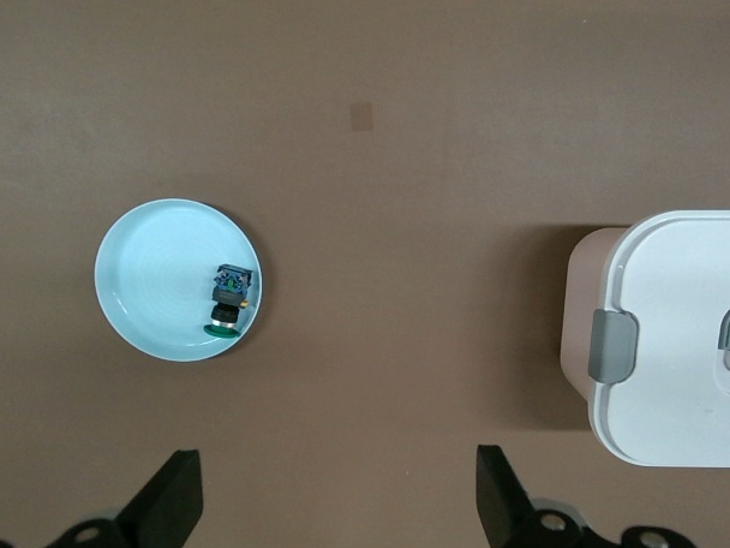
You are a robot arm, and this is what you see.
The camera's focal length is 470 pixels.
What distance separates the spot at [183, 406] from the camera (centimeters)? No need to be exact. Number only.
56
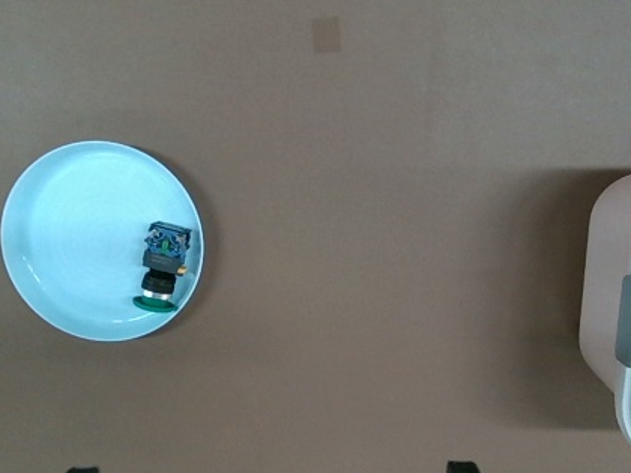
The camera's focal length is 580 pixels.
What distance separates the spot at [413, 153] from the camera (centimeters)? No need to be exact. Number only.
53
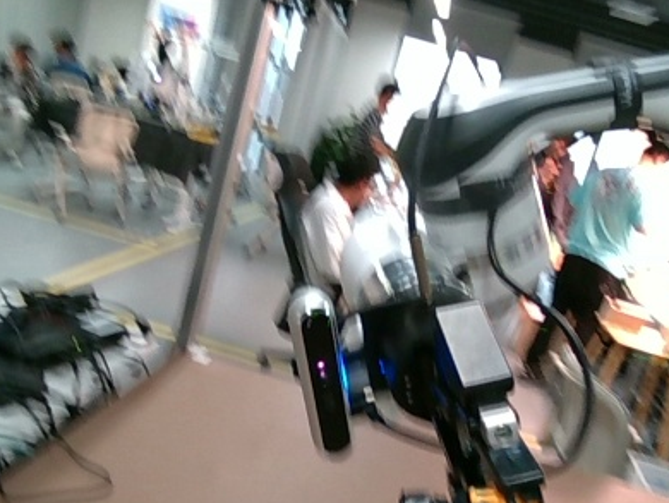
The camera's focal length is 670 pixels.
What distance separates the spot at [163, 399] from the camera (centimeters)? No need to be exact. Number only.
115
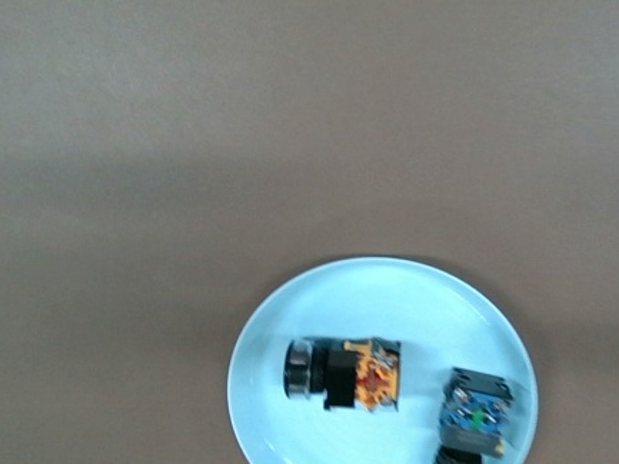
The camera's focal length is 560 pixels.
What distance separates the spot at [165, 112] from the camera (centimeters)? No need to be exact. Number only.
33
